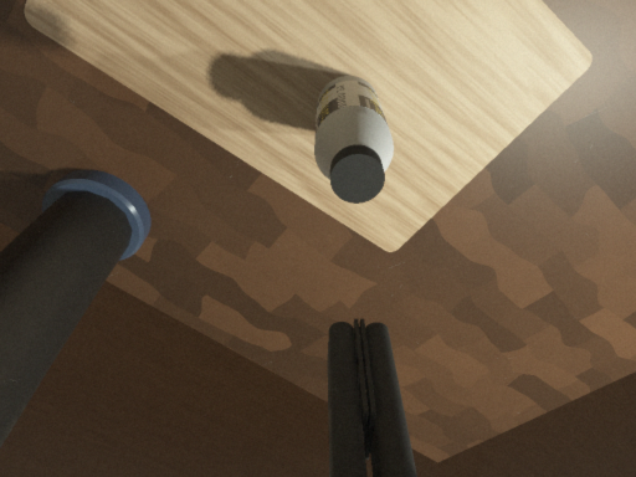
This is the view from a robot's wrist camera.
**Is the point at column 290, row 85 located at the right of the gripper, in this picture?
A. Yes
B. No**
B

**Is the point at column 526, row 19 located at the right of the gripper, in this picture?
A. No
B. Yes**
B

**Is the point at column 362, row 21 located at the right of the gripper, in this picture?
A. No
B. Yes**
B

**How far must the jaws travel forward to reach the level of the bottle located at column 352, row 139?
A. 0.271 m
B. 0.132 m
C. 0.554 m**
B

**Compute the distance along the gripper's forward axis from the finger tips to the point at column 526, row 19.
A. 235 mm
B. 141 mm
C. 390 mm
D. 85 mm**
A

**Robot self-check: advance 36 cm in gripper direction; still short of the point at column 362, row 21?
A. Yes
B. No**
B

